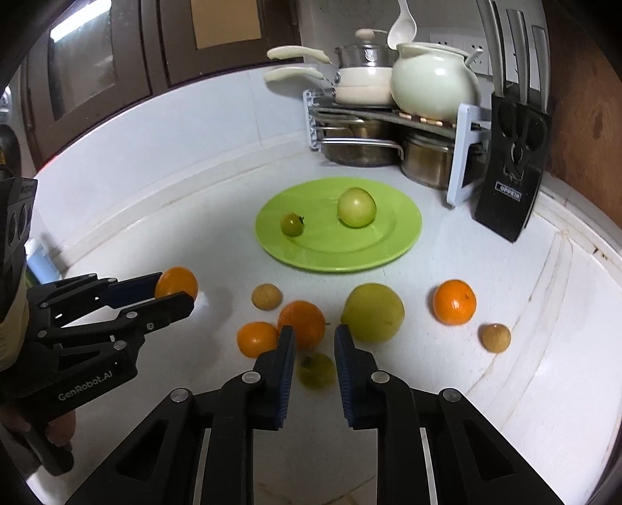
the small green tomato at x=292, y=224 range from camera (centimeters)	28.9
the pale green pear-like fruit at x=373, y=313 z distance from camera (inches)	6.6
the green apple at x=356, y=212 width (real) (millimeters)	49
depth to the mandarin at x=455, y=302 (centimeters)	17.4
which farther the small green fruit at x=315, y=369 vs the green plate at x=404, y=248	green plate
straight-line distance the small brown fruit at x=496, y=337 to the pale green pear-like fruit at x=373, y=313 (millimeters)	114
